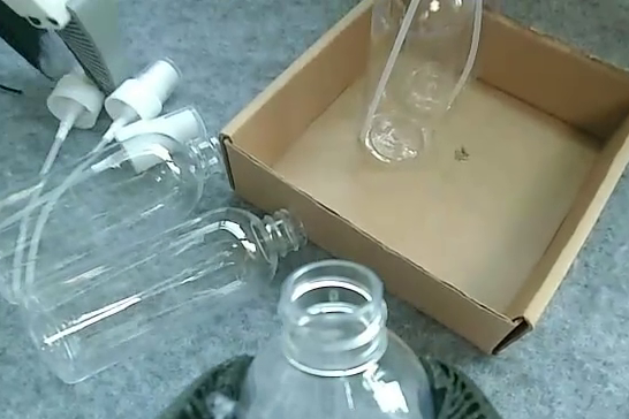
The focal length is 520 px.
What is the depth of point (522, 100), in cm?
29.8
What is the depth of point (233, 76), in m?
0.296
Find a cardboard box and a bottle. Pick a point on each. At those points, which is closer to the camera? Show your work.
Cardboard box: at (474, 231), depth ~ 25.6 cm
Bottle: at (335, 418), depth ~ 10.2 cm
Depths: 10.2 < 25.6
Answer: bottle
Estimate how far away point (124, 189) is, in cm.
25.6
